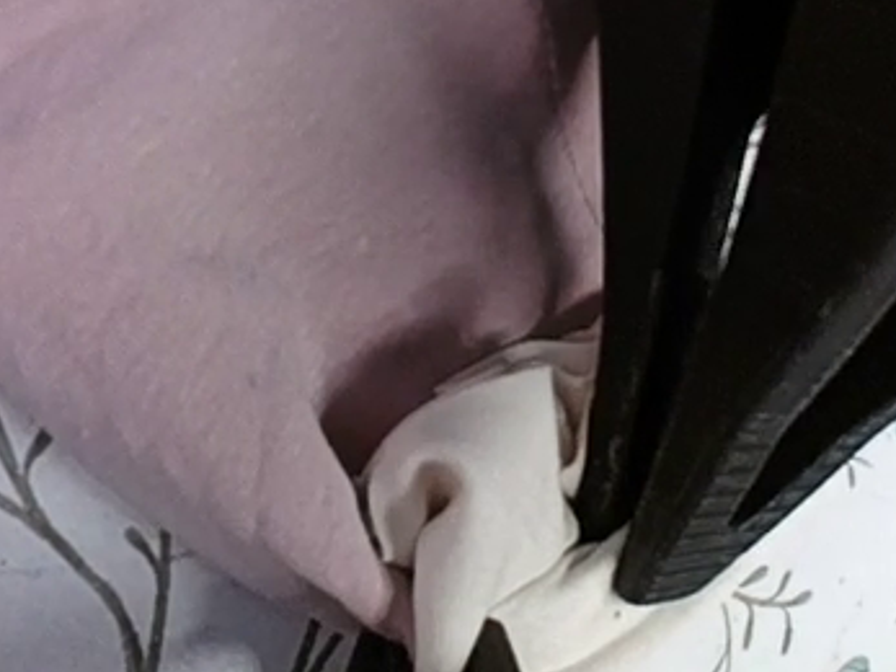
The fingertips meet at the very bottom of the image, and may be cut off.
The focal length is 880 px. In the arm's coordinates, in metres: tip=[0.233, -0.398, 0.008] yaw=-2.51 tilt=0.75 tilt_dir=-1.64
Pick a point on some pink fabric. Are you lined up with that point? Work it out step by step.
Pink fabric: pixel (189, 60)
Where the gripper would land if lowered straight down: (402, 636)
Error right in the image ≈ -0.029 m
Error up in the image ≈ 0.065 m
Image right, in the arm's axes = (cos(yaw), sin(yaw)) = (cos(-2.51), sin(-2.51)) = (-0.807, -0.590)
Image up, in the arm's axes = (-sin(yaw), cos(yaw)) = (0.590, -0.807)
Move = error right × image right + error up × image up = -0.029 × (-0.807, -0.590) + 0.065 × (0.590, -0.807) = (0.062, -0.035) m
Target = tip + move = (0.233, -0.398) + (0.062, -0.035) = (0.295, -0.433) m
Length of the move = √(0.062² + (-0.035)²) = 0.071 m
Lined up (within 0.02 m)? 0.071 ≥ 0.02, so no
